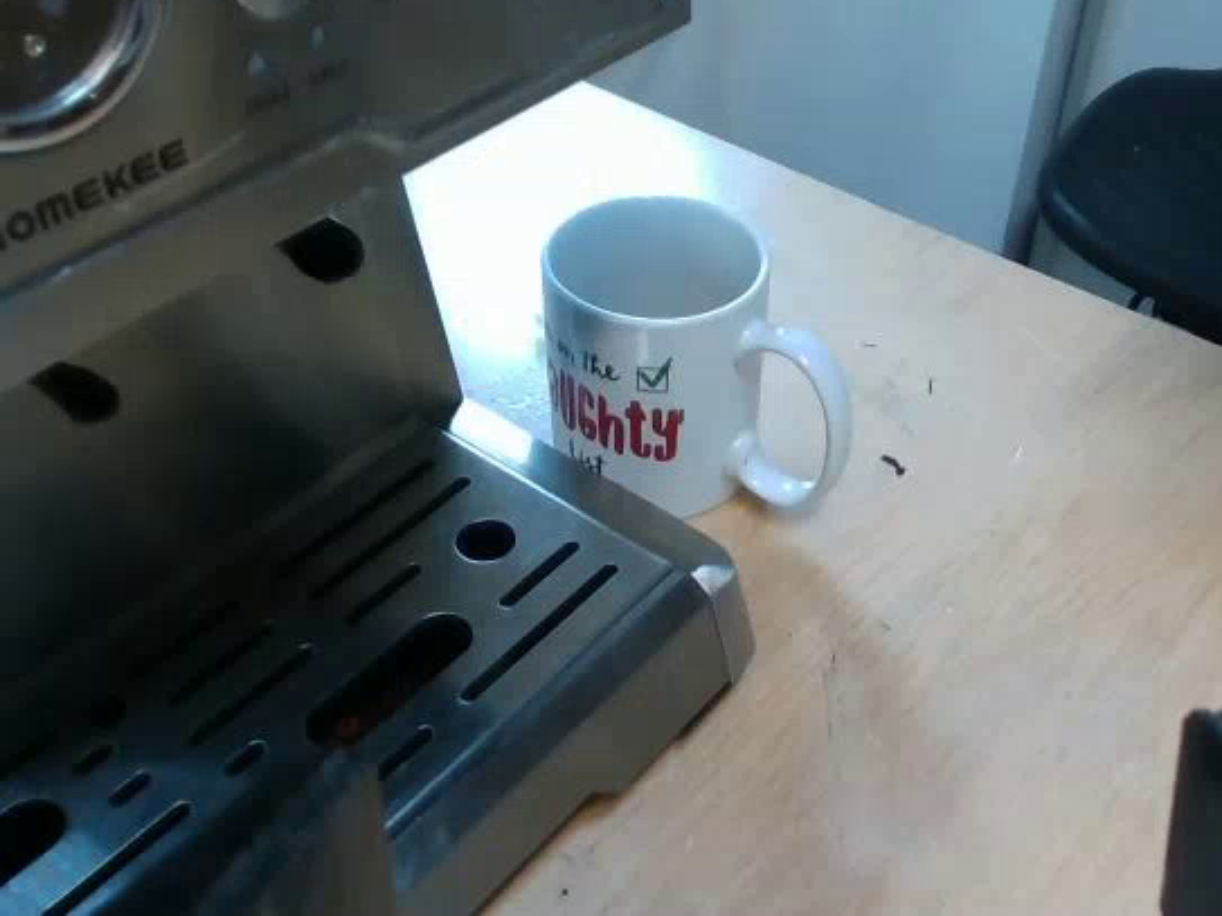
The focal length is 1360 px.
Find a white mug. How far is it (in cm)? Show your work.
Position in the image: (653, 356)
Edges: (685, 197), (704, 510)
Size in pixels = sqrt((704 - 685)^2 + (510 - 197)^2) = 314 px
Physical size: about 11.7 cm
Depth = focal length * physical size / size in pixels = 1360 * 11.7 / 314 = 50.7 cm
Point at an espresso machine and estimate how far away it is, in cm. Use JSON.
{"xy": [203, 383], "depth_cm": 38.1}
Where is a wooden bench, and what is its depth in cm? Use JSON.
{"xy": [1061, 629], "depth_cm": 49.1}
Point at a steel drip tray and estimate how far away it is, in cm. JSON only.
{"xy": [597, 721], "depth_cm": 39.2}
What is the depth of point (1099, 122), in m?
1.122
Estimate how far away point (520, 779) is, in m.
0.374
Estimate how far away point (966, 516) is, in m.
0.531
